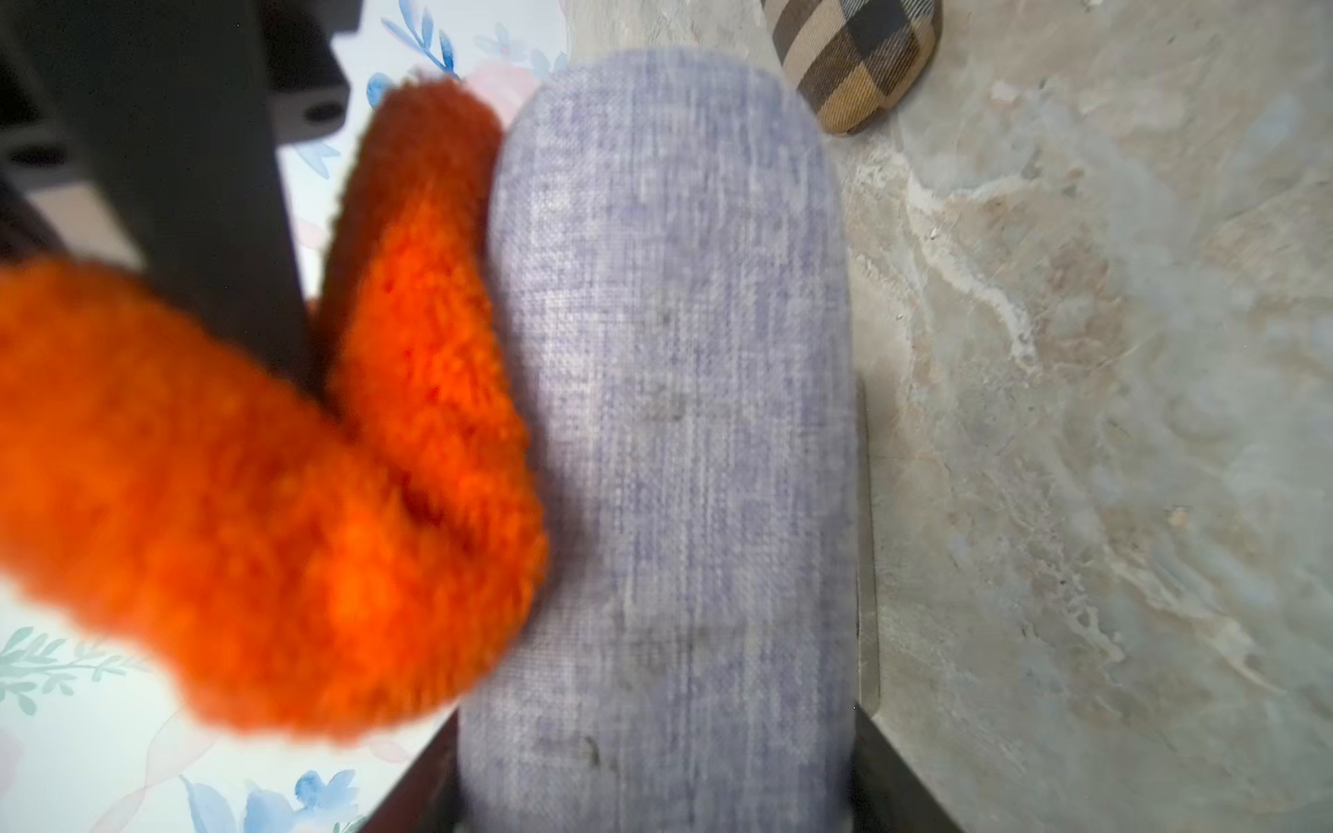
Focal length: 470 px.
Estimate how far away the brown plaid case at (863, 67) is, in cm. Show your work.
Real size ≈ 6.2 cm
Edges: (781, 67), (927, 67)
Size in pixels = 927 − 781 = 146 px
Distance from the camera = focal length × real size / size in pixels = 470 × 6.2 / 146 = 20.0 cm
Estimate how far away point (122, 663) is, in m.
0.47
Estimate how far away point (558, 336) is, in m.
0.06
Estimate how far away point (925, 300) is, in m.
0.20
